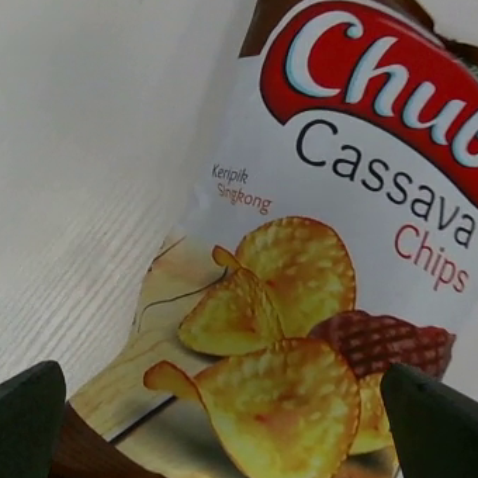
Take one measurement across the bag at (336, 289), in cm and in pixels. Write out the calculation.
Physical span ≈ 12.8 cm
Opposite edges: (183, 219), (452, 343)
Apparent span = √((452 − 183)² + (343 − 219)²) = 296 px
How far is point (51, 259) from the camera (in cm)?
27.9
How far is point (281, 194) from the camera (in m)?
0.208
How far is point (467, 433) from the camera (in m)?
0.101
